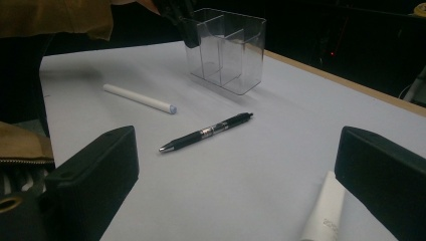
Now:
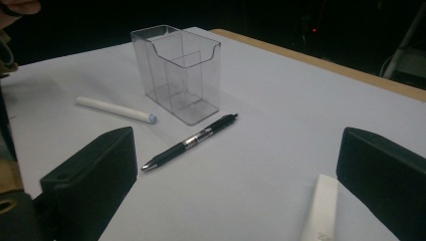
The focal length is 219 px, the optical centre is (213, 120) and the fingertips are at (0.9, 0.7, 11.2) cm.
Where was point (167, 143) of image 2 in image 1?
[185, 131]
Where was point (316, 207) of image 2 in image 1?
[323, 200]
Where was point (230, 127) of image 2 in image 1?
[245, 124]
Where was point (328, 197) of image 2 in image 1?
[335, 192]
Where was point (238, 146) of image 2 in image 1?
[251, 141]
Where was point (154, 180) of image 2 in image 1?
[169, 162]
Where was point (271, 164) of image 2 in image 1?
[282, 160]
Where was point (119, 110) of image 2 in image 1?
[142, 100]
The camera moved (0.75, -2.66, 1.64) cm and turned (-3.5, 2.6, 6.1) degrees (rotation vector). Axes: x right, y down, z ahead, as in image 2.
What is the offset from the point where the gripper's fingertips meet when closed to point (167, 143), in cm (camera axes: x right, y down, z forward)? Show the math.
Same point in image 1: (185, 131)
Lens distortion: small
Corrected for the turn = (185, 131) rotated by (3.5, -2.6, -6.1) degrees = (176, 121)
Parallax in y = 121 − 143 = -22 px
Pixels from centre = 121 − 120 = 1 px
Depth = (focal length × move down − pixels from centre × move ahead) ÷ parallax = (219 × (-2.66) − 1 × 1.64) ÷ (-22) = (-582.54 − 1.64) ÷ (-22) = -584.18 ÷ (-22) = 26.6 cm
Right of the camera = (x − centre x) × depth ÷ focal length = (167 − 213) × 26.6 ÷ 219 = -5.6 cm
Down from the camera = (y − centre y) × depth ÷ focal length = (143 − 120) × 26.6 ÷ 219 = 2.8 cm
From the fingertips = (right, down, depth) − fingertips = (-5.6, 2.8, 26.6) − (0.9, 0.7, 11.2) = (-6.5, 2.1, 15.4) cm
Between the fingers? no
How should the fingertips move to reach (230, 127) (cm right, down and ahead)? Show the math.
Same point in image 1: (245, 124)
Lens distortion: small
Corrected for the turn = (245, 124) rotated by (3.5, -2.6, -6.1) degrees = (234, 108)
Parallax in y = 108 − 127 = -19 px
Pixels from centre = 108 − 120 = -12 px
Depth = (focal length × move down − pixels from centre × move ahead) ÷ parallax = (219 × (-2.66) − (-12) × 1.64) ÷ (-19) = (-582.54 − (-19.68)) ÷ (-19) = -562.86 ÷ (-19) = 29.6 cm
Right of the camera = (x − centre x) × depth ÷ focal length = (230 − 213) × 29.6 ÷ 219 = 2.3 cm
Down from the camera = (y − centre y) × depth ÷ focal length = (127 − 120) × 29.6 ÷ 219 = 0.9 cm
From the fingertips = (right, down, depth) − fingertips = (2.3, 0.9, 29.6) − (0.9, 0.7, 11.2) = (1.4, 0.2, 18.4) cm
Between the fingers? no
